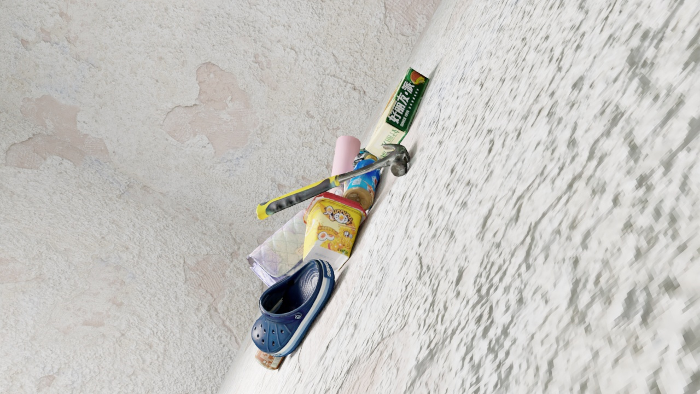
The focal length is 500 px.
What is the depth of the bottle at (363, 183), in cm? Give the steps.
Opposite edges: (373, 155), (353, 201)
Actual size ≈ 11.2 cm
Size in the image = √((373 - 353)² + (201 - 155)²) = 50 px
Depth = focal length × actual size / size in the image = 500 × 11.2 / 50 = 112.0 cm
